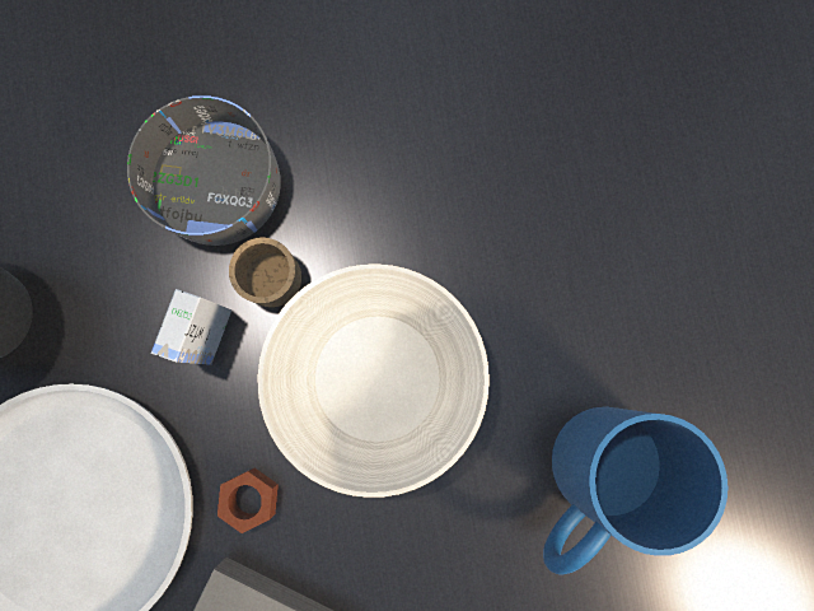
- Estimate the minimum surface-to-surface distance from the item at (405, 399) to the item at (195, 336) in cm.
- 4 centimetres.
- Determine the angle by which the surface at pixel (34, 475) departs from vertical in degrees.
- 90°.
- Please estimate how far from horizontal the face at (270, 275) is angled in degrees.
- 0°.
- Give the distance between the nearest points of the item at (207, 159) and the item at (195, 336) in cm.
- 4 centimetres.
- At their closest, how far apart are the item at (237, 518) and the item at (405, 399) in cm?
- 4 centimetres.
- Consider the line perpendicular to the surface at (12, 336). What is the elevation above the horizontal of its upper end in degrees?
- 12°.
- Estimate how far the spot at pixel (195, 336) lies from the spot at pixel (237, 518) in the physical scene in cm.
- 12 centimetres.
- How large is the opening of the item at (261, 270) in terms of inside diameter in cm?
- 3 centimetres.
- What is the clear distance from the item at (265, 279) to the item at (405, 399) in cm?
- 2 centimetres.
